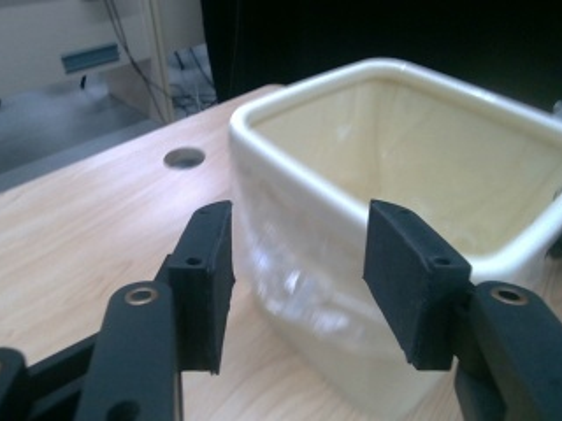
Q1. Say the depth of the tub at pixel column 446, row 186. No need to be exact.
A1. 28 centimetres

Q2. Estimate how far pixel column 255, row 21 lies from the tub at pixel column 446, row 186 in the physical scene. No need to be exact.
A2. 135 centimetres

Q3. Guess how far pixel column 255, row 21 is from the lens. No need to be exact.
A3. 143 centimetres

Q4. How far off is pixel column 446, row 48 from whoever took this picture? No need to be exact.
A4. 107 centimetres

